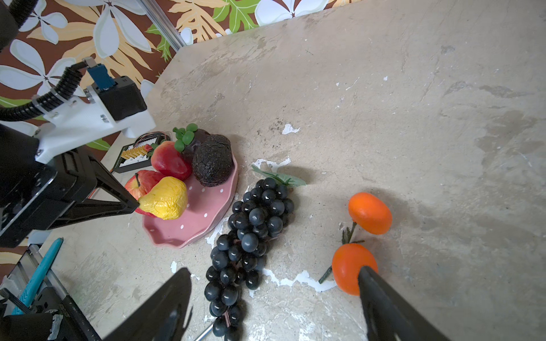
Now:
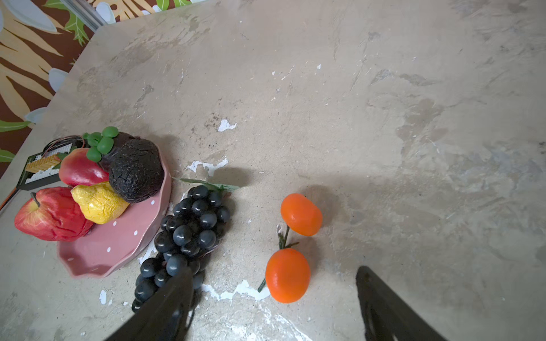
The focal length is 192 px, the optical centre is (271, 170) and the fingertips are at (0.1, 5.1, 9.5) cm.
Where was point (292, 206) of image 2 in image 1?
[363, 203]
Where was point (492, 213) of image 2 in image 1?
out of view
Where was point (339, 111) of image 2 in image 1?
[408, 120]
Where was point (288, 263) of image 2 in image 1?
[357, 258]
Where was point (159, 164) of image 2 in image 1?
[231, 158]
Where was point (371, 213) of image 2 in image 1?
[446, 222]
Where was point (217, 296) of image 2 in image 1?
[278, 281]
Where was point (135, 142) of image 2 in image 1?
[216, 136]
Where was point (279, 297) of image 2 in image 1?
[347, 289]
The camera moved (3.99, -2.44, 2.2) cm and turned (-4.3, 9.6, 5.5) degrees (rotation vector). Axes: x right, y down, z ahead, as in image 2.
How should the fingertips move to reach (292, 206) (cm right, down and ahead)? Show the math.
Match in image 1: (363, 203)
Lens distortion: small
Corrected for the turn = (363, 203) rotated by (4.3, -9.6, -5.5) degrees = (327, 180)
Shift in x = 327 − 292 = 35 px
Pixels from centre = 327 − 271 = 56 px
Depth = (focal length × move right − pixels from centre × move ahead) ÷ shift = (192 × 3.99 − 56 × 2.2) ÷ 35 = (766.08 − 123.2) ÷ 35 = 642.88 ÷ 35 = 18.4 cm
Right of the camera ≈ 2.0 cm
Down from the camera ≈ 3.2 cm
From the fingertips = (right, down, depth) − fingertips = (2.0, 3.2, 18.4) − (0.1, 5.1, 9.5) = (1.9, -1.9, 8.9) cm
Between the fingers? no
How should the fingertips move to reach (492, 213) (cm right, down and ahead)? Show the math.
Match in image 1: out of view, so can't triangulate
Estimated depth ≈ 17.1 cm
Right of the camera ≈ 19.8 cm
Down from the camera ≈ 3.6 cm
From the fingertips = (right, down, depth) − fingertips = (19.8, 3.6, 17.1) − (0.1, 5.1, 9.5) = (19.7, -1.5, 7.6) cm
Between the fingers? no
